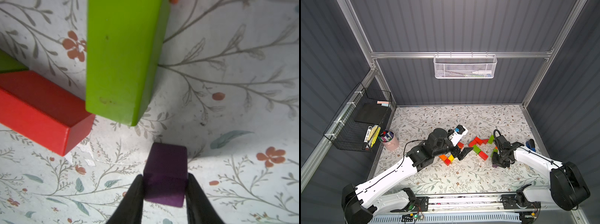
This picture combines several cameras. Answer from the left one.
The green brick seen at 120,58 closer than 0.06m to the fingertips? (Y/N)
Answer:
N
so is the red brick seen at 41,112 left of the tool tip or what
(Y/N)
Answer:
Y
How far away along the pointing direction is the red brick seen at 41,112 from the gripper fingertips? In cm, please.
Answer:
approximately 0.7cm
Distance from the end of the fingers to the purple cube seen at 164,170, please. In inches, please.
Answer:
approximately 0.7in
